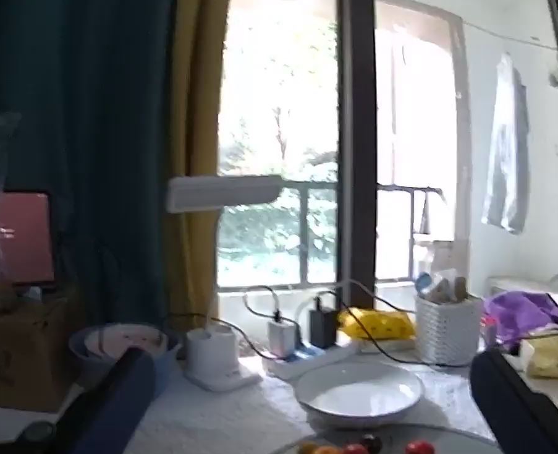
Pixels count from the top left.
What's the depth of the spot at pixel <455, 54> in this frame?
84.1 cm
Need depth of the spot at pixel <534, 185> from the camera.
97.9 cm
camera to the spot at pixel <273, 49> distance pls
74.3 cm
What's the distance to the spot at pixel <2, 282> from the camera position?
41.6 cm
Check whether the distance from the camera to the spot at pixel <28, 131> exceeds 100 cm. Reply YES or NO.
NO
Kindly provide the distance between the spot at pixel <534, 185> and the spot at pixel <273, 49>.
87.0 cm
